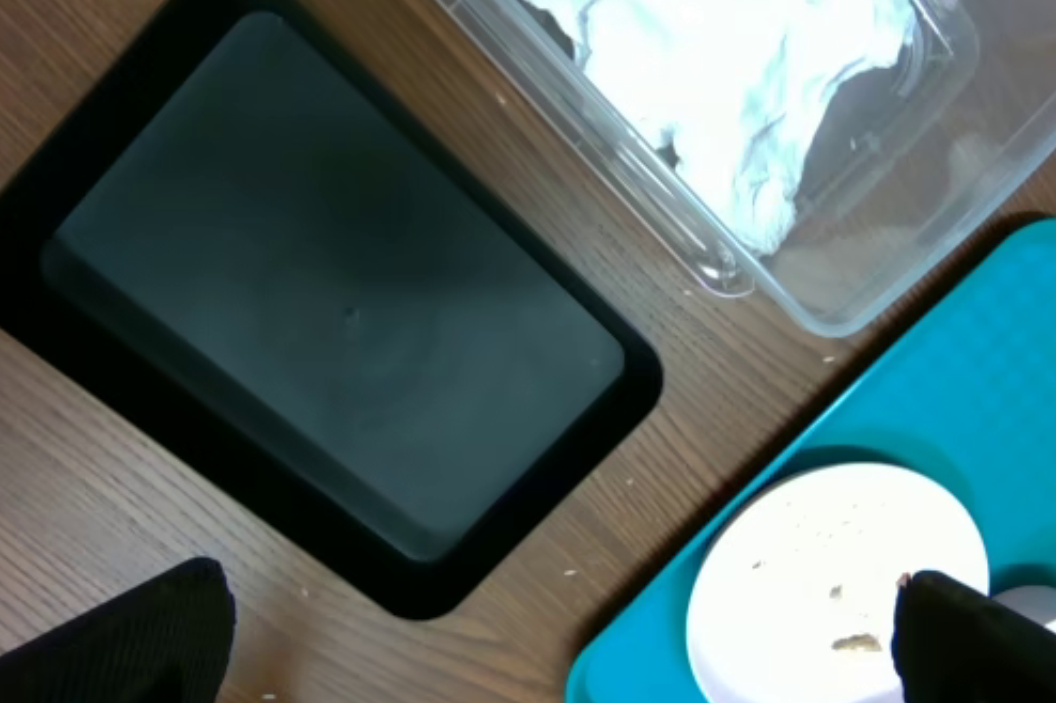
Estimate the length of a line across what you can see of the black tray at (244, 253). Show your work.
Physical size ≈ 29.5 cm
Opposite edges: (83, 103), (525, 532)
Apparent size = √((525 - 83)² + (532 - 103)²) = 616 px
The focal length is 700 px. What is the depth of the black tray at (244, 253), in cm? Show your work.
Depth = focal length · physical size / apparent size = 700 · 29.5 / 616 = 33.5 cm
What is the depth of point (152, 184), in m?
0.320
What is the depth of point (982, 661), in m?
0.076
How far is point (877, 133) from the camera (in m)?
0.362
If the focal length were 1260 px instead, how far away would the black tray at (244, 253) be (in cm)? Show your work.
Depth = focal length · physical size / apparent size = 1260 · 29.5 / 616 = 60.3 cm
